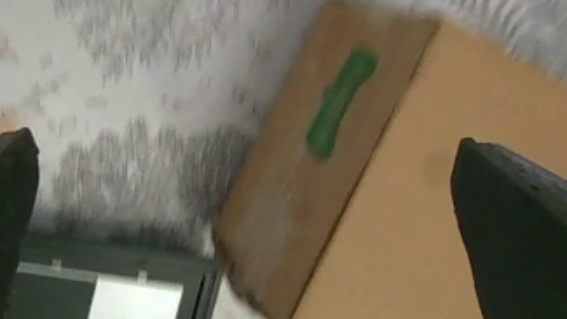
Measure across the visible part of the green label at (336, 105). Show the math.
Actual size ≈ 4.4 cm
Opposite edges: (311, 154), (366, 49)
Apparent size = √((366 − 311)² + (154 − 49)²) = 119 px
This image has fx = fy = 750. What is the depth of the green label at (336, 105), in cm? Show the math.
Depth = focal length × actual size ÷ apparent size = 750 × 4.4 ÷ 119 = 27.7 cm
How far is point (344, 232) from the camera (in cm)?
24.3
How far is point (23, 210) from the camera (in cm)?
14.3
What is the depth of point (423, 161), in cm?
24.7
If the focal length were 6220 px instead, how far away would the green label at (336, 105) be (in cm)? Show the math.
Depth = focal length × actual size ÷ apparent size = 6220 × 4.4 ÷ 119 = 230.0 cm
